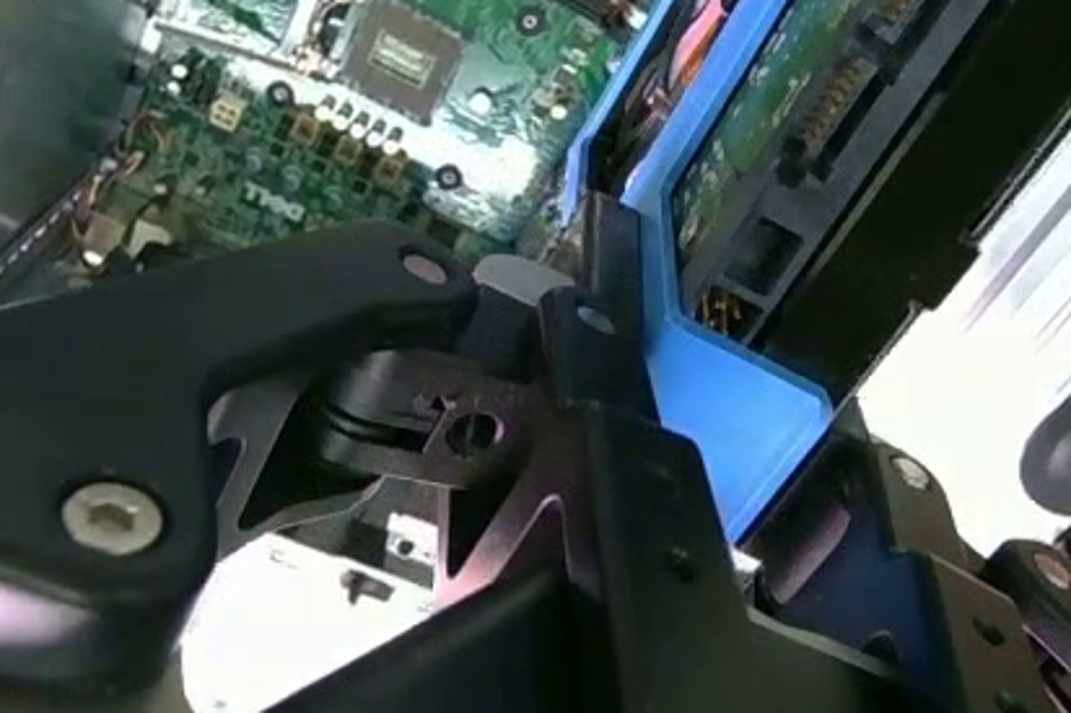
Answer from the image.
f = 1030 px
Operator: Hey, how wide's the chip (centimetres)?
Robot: 4 cm
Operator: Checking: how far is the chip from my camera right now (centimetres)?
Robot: 41 cm
